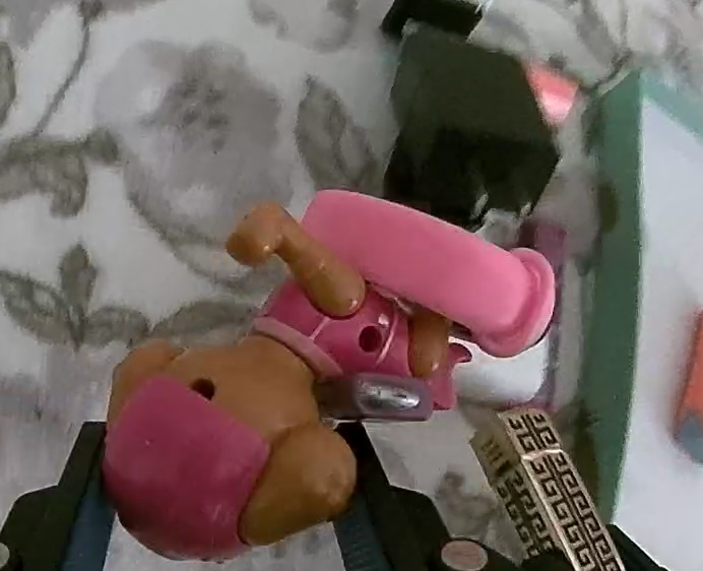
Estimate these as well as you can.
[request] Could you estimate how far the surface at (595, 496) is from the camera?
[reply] It's about 8.0 in away.
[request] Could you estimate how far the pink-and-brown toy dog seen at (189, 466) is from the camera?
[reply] It's about 3.6 in away.
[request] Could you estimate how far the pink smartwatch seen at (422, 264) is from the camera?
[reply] It's about 4.5 in away.
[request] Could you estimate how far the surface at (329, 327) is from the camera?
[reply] It's about 4.5 in away.
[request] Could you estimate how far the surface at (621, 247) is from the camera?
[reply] It's about 9.3 in away.
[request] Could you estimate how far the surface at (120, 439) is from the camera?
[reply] It's about 3.6 in away.
